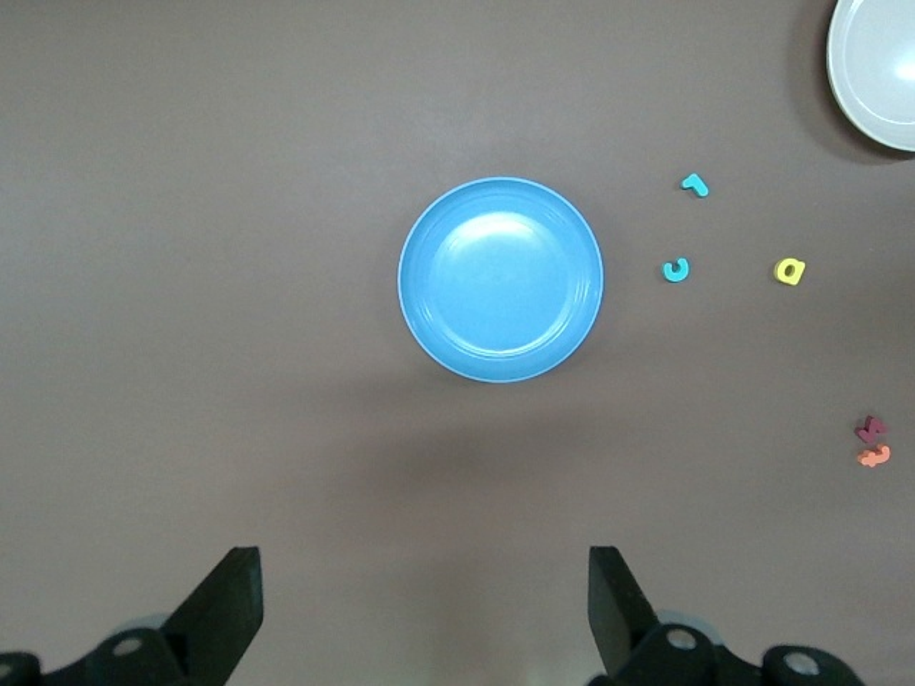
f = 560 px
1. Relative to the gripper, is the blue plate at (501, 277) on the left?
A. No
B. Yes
A. No
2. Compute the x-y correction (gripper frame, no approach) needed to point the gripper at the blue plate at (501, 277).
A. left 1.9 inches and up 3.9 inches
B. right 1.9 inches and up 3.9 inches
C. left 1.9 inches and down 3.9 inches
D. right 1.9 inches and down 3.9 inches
B. right 1.9 inches and up 3.9 inches
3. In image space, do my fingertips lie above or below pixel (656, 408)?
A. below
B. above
A. below
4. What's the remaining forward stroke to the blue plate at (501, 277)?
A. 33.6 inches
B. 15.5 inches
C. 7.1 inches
B. 15.5 inches
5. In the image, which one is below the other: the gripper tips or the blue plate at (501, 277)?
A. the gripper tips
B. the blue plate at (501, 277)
A. the gripper tips
